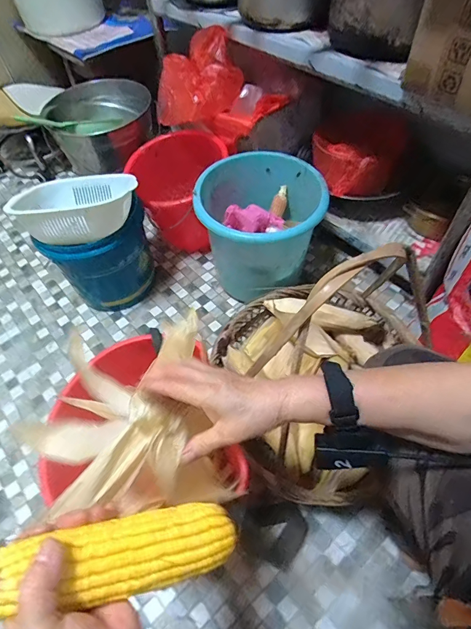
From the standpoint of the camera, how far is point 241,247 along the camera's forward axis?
0.86m

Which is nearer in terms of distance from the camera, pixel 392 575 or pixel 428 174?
pixel 392 575

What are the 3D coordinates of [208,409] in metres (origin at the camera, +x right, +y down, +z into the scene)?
(-0.027, 0.095, 0.371)

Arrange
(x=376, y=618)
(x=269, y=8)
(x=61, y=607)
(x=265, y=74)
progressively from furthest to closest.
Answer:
(x=265, y=74) → (x=269, y=8) → (x=376, y=618) → (x=61, y=607)

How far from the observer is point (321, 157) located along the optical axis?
93.0 cm

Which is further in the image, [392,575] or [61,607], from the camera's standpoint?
[392,575]

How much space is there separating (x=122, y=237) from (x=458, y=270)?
71.6 centimetres

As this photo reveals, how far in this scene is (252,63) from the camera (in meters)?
0.99

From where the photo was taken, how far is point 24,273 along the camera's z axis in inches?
42.24

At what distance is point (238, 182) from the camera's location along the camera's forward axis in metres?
0.95

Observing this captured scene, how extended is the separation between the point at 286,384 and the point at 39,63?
1487mm

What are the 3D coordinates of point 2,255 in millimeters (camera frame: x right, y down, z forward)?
(-701, -179, 1113)

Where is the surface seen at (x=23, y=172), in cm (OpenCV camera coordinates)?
(-75.9, -50.8, 132.4)

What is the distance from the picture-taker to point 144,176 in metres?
1.09

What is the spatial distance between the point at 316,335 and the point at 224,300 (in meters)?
0.30

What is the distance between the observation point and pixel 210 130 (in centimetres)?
96.7

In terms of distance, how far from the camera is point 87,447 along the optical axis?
0.44 m

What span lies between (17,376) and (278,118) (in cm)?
89.7

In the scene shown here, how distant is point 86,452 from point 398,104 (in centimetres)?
78.1

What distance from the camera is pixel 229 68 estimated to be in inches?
34.19

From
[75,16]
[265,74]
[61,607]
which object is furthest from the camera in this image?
[75,16]

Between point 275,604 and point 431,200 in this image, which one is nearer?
point 275,604

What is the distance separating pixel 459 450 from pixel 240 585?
1.600 feet
